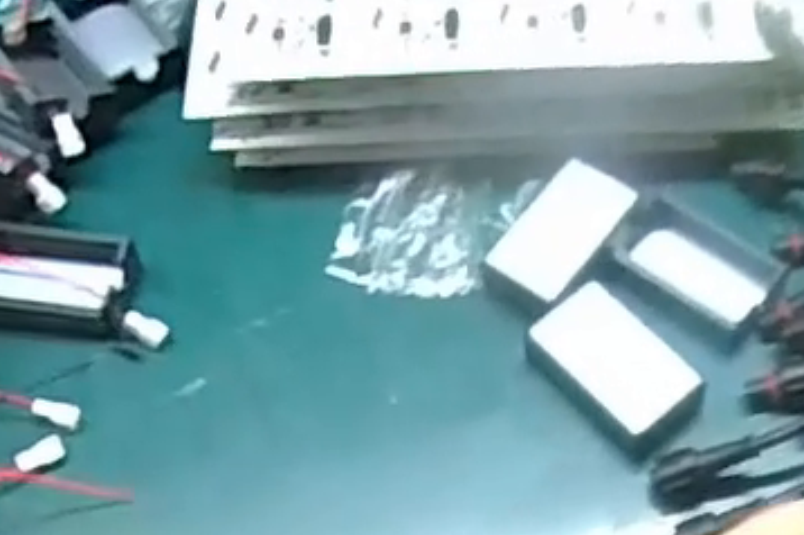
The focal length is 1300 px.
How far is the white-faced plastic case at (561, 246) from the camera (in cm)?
42.6
